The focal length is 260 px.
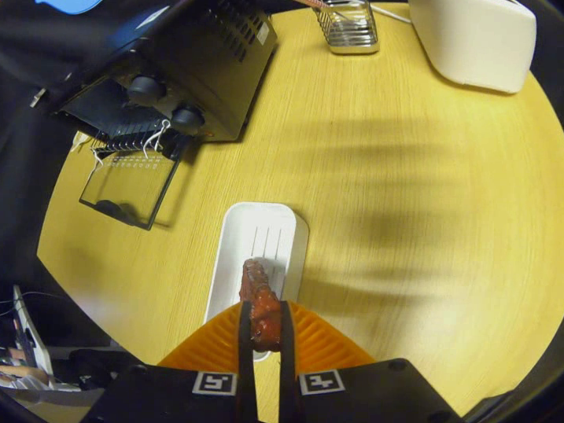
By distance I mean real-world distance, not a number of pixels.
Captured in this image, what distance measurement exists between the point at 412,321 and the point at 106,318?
0.475m

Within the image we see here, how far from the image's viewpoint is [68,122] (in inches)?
12.79

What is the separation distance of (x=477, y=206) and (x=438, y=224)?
0.051 metres

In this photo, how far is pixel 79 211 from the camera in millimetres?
482

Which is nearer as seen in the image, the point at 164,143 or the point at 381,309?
the point at 381,309

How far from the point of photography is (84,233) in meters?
0.446

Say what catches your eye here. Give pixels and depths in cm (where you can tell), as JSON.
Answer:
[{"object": "small silver wire basket", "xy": [349, 23]}, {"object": "white rounded toaster", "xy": [467, 23]}, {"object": "black metal toaster oven", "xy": [192, 58], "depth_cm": 20.7}]

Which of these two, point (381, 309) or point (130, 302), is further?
point (130, 302)

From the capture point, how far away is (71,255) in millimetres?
451

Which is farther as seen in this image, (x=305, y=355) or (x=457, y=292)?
(x=457, y=292)

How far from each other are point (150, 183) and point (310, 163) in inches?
10.51

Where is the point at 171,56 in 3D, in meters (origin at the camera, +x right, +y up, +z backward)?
(-0.101, 0.167, -0.183)

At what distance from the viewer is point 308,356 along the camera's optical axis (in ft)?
0.286

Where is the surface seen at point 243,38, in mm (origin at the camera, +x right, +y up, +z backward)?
(-47, 266, -270)

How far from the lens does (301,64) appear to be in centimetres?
33.4

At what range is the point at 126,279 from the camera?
0.352m

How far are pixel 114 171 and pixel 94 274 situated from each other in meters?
0.250

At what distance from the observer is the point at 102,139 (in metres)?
0.407
